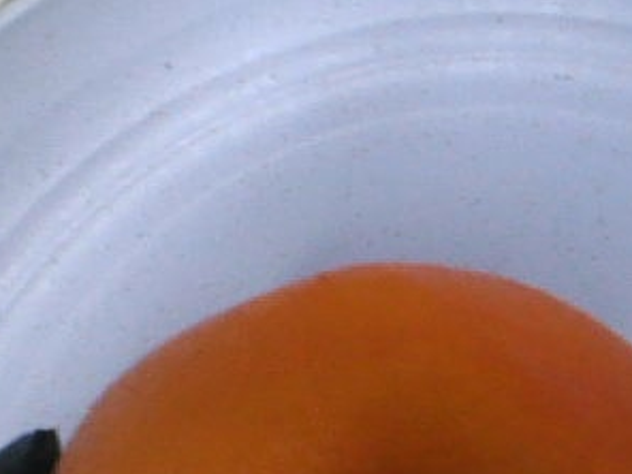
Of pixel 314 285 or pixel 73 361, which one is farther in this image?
pixel 73 361

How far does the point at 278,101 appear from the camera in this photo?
178 mm

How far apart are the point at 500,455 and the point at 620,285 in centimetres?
9.3

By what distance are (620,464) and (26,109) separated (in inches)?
4.62

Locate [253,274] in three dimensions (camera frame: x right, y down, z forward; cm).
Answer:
(-1.0, 0.6, 17.5)

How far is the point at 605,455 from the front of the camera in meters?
0.083

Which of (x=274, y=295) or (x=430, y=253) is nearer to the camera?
(x=274, y=295)

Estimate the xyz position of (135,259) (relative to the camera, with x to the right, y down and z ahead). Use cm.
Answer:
(-2.9, 0.4, 17.4)

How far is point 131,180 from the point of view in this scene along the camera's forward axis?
0.576ft

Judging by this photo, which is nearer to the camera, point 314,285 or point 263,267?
point 314,285

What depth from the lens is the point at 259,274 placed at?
6.88 inches

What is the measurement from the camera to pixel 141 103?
0.175 meters

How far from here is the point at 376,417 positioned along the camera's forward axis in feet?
0.273

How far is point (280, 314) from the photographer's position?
0.311 ft

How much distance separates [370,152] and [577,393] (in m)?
0.097

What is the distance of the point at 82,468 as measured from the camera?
3.68 inches

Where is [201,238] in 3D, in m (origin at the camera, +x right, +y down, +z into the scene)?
(-0.019, 0.000, 0.176)

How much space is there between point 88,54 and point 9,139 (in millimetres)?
18

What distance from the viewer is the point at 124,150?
0.576ft

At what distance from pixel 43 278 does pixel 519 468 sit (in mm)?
109
